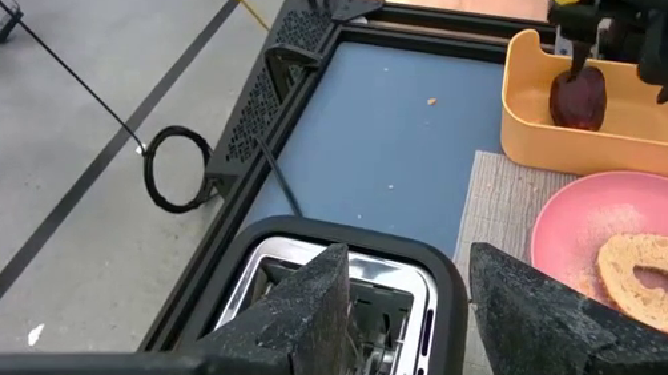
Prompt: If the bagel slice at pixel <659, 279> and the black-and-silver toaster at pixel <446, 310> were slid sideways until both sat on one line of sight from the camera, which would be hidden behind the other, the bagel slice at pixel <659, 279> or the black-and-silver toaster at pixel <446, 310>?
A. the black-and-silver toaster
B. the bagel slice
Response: B

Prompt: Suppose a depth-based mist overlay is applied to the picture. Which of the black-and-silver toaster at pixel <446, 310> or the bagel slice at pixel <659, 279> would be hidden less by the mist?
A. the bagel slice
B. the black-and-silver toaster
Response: B

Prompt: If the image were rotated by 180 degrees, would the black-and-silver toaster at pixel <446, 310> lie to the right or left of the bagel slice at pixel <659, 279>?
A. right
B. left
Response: A

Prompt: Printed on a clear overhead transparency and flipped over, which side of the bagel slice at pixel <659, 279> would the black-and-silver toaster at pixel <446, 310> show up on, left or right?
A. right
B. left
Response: A

